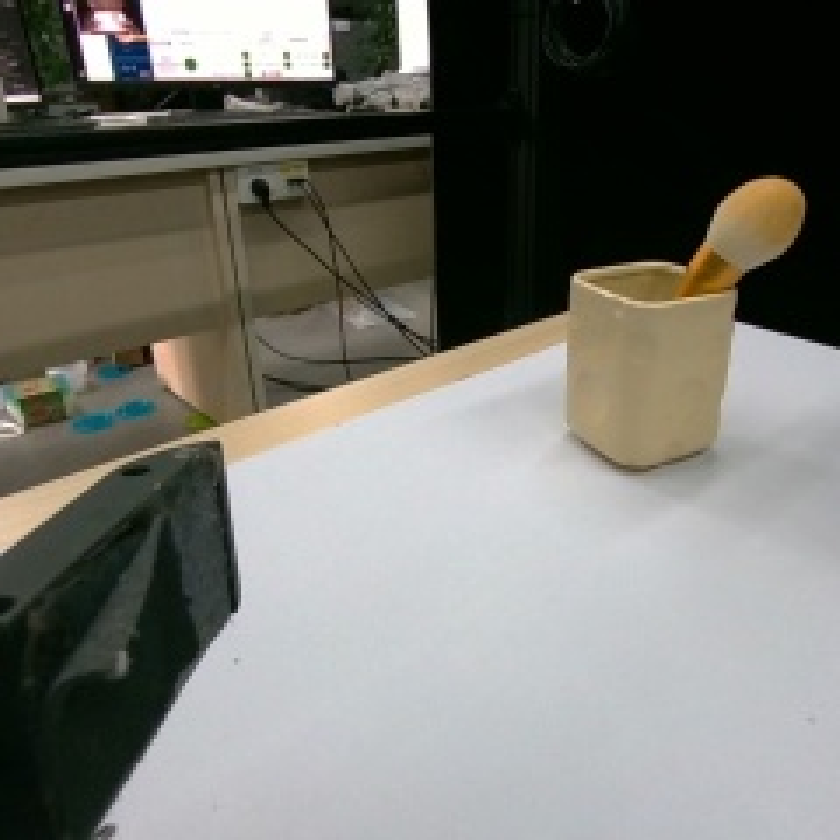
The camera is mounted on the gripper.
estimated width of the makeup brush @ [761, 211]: 0.038 m
